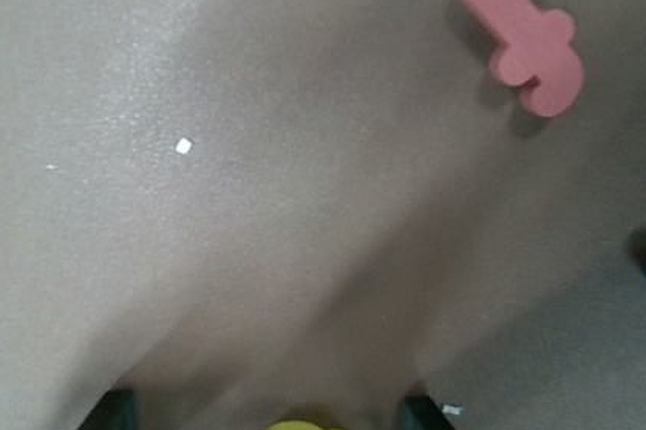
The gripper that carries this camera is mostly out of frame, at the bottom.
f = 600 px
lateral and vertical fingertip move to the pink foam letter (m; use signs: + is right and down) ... [0.052, -0.094]
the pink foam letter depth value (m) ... 0.118
